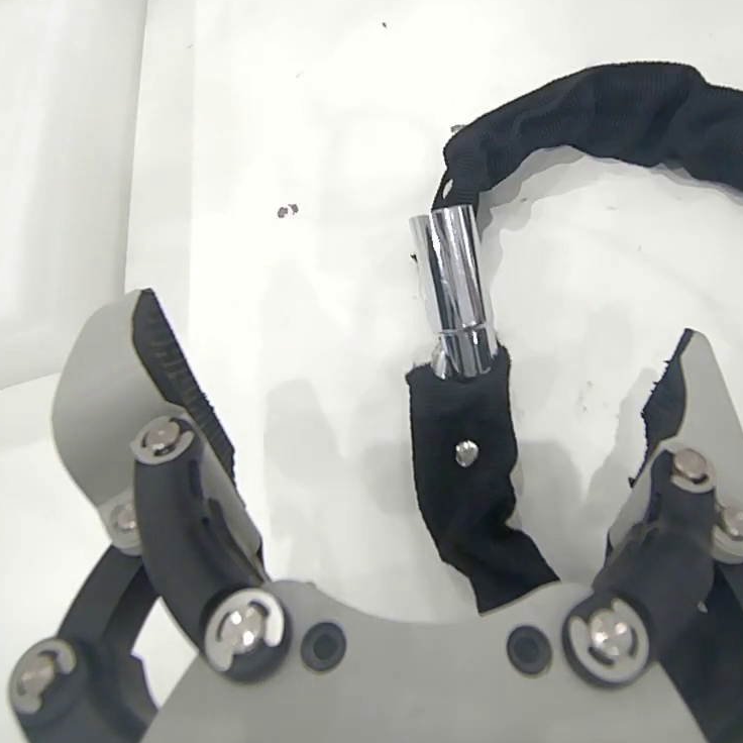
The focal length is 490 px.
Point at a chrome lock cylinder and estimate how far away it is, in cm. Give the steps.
Pixel: (458, 292)
Edges: (441, 208), (468, 377)
Apparent span = sqrt((468 - 441)^2 + (377 - 208)^2) = 171 px
Actual span: about 4.7 cm
Depth = focal length * actual span / apparent span = 490 * 4.7 / 171 = 13.5 cm
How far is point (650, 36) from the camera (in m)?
0.190
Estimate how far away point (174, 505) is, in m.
0.074
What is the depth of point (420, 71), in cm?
21.0
